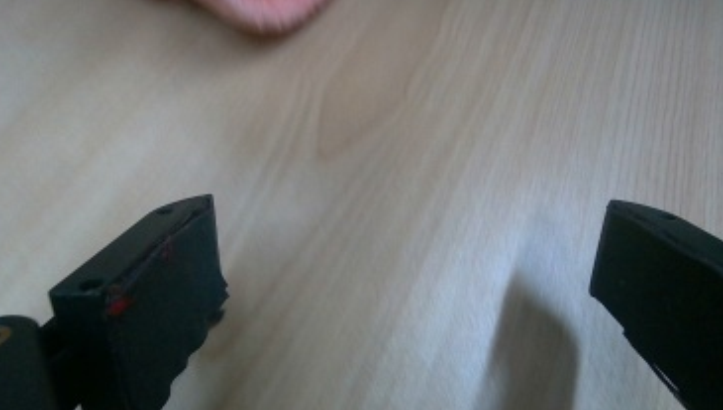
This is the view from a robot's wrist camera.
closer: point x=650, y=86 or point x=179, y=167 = point x=179, y=167
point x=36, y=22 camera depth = 139 mm
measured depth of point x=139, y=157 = 118 mm
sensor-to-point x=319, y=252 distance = 109 mm
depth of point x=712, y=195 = 125 mm
